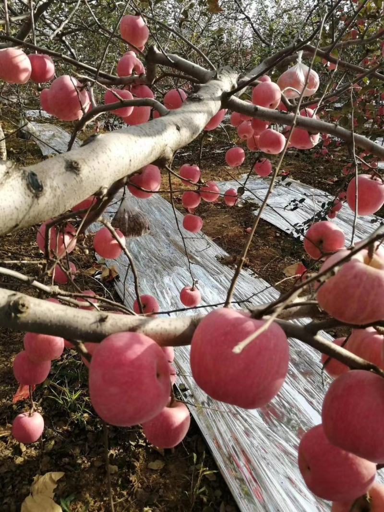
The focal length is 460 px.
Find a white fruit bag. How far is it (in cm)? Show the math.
Location: (298, 80)
Opposite edges: (279, 87), (317, 73)
Size in the image = sqrt((317 - 279)^2 + (87 - 73)^2) = 40 px
Physical size: about 8.5 cm
Depth = focal length * physical size / size in the image = 460 * 8.5 / 40 = 97.8 cm
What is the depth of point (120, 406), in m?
0.480
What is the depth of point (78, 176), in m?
0.508
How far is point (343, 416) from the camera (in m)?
0.474
